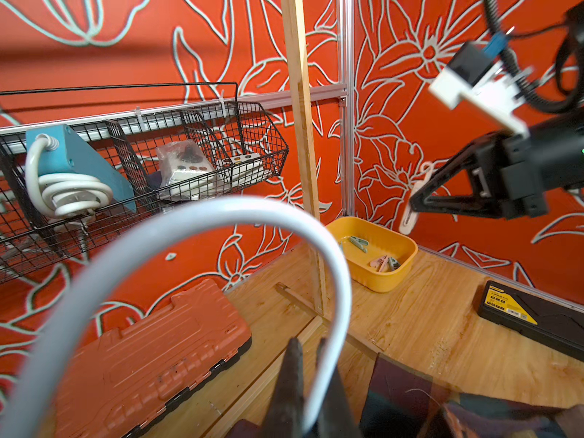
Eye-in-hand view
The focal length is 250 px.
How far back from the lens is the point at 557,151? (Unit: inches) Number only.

7.0

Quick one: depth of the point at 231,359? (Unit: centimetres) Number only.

44.8

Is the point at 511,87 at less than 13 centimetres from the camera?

No

